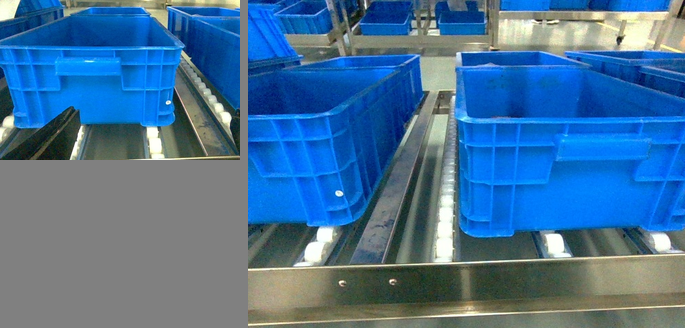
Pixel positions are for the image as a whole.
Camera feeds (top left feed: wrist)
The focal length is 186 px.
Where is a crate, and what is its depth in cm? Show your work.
Pixel: (88, 75)
Endpoints: (4, 72), (175, 70)
Size in the image = sqrt((175 - 4)**2 + (72 - 70)**2) = 171 px
Actual size ~ 29.5 cm
Depth = focal length * actual size / size in the image = 186 * 29.5 / 171 = 32.1 cm
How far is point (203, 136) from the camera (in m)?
0.321
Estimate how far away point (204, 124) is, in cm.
34.9
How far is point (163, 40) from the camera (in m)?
0.442
